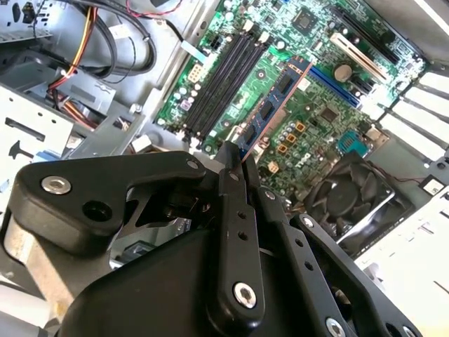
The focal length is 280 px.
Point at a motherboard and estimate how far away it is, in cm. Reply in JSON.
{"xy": [363, 64], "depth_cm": 31.8}
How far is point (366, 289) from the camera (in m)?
0.09
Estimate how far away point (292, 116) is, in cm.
35.8
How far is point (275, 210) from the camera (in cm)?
11.1
